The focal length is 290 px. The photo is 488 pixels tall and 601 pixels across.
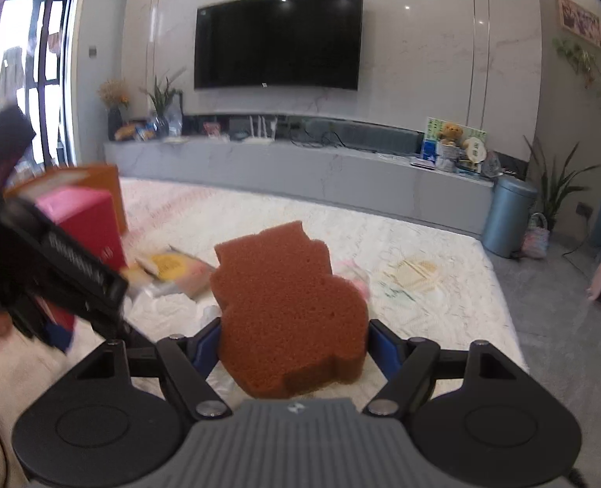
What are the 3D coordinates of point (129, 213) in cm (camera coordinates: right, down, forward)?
(-29.8, -5.5, 44.7)

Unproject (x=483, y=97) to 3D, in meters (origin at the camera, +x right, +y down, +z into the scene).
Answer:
(1.038, -0.845, 1.268)

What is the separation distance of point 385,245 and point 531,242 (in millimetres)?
1332

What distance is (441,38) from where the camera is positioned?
1.203 meters

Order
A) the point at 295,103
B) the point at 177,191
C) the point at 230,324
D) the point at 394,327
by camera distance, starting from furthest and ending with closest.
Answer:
1. the point at 295,103
2. the point at 177,191
3. the point at 394,327
4. the point at 230,324

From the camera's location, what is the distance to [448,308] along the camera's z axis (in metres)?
0.268

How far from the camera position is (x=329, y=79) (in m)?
1.456

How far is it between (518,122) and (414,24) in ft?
2.686

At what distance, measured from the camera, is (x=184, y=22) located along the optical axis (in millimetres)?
1592

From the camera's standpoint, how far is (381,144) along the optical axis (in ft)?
5.349

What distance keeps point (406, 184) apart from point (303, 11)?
118.0cm

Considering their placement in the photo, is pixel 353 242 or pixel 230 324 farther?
pixel 353 242

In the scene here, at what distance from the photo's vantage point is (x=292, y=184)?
1669mm

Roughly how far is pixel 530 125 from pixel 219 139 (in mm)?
1965

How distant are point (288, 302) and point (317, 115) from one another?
176.1 cm

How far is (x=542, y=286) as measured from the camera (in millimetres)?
968

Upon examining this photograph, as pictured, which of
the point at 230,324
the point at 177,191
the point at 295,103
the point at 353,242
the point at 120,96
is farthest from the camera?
the point at 120,96

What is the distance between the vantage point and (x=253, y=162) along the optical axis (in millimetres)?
1690

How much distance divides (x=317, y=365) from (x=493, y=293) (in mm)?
295

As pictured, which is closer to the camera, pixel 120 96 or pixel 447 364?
pixel 447 364

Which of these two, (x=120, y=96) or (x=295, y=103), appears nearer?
(x=295, y=103)

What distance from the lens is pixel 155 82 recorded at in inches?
74.04

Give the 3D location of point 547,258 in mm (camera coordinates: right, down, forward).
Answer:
(1398, 67, 1208)
